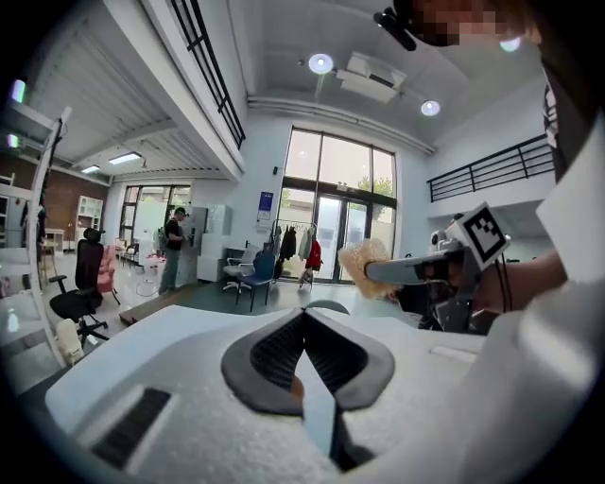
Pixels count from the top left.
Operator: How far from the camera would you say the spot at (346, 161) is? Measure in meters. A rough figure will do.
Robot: About 4.03 m.
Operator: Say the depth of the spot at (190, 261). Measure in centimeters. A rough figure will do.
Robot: That's 271 cm.
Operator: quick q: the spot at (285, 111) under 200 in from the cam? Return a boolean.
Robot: True
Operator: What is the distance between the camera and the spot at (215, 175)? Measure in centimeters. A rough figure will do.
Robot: 317 cm from the camera.
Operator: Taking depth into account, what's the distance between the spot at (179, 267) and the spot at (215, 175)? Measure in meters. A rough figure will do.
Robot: approx 2.45 m
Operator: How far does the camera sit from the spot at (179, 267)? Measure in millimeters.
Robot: It's about 2654 mm away.
